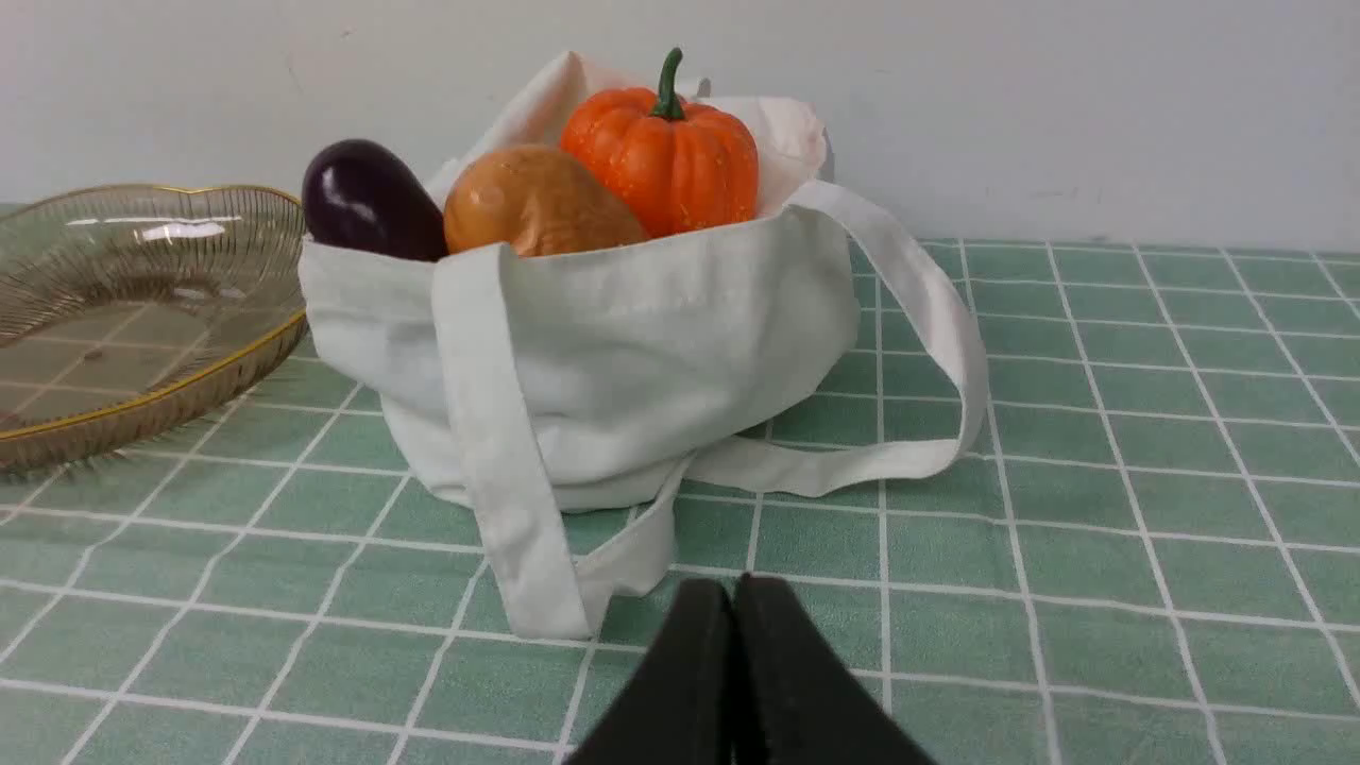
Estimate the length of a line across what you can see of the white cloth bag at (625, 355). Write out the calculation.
Actual span ~ 20.0 cm
Endpoints: (406, 458), (901, 226)
Span in the image = sqrt((901 - 406)**2 + (458 - 226)**2) = 547 px
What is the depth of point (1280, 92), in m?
0.513
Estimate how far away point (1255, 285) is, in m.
0.517
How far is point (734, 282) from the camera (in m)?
0.309
